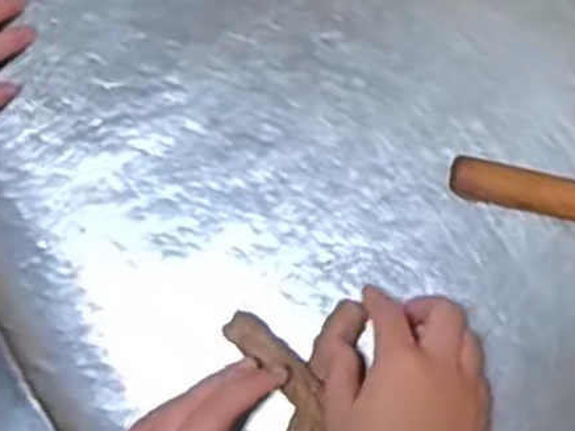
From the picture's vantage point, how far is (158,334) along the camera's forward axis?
24.50 inches

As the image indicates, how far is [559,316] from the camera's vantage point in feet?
1.991

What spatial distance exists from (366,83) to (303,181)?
7.7 cm

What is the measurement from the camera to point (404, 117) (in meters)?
0.628

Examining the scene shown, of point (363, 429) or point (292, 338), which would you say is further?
point (292, 338)

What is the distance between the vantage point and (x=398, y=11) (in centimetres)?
63.7

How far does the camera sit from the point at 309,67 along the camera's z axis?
0.638 m

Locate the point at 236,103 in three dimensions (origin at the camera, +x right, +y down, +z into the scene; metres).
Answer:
(-0.033, -0.072, 0.636)

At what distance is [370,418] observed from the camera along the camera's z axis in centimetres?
52.3

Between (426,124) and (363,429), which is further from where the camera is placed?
(426,124)

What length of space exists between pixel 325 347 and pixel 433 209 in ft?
0.361

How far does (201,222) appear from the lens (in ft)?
2.072

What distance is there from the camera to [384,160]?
0.625 metres

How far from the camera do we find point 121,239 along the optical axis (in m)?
0.634

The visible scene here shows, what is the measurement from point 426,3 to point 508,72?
0.071m

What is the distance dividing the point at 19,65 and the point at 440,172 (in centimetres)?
28.2

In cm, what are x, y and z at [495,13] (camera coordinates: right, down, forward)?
(13.7, -13.3, 63.5)

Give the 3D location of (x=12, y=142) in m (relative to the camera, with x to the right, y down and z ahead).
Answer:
(-0.175, -0.047, 0.648)

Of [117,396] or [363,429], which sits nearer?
[363,429]

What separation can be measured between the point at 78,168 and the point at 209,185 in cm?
8.6

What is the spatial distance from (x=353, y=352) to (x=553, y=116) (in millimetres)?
199
